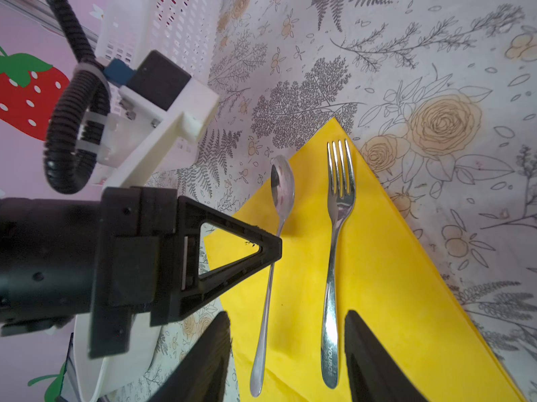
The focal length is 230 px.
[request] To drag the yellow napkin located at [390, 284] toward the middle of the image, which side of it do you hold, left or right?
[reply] left
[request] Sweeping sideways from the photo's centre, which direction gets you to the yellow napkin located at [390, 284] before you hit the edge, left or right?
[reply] right
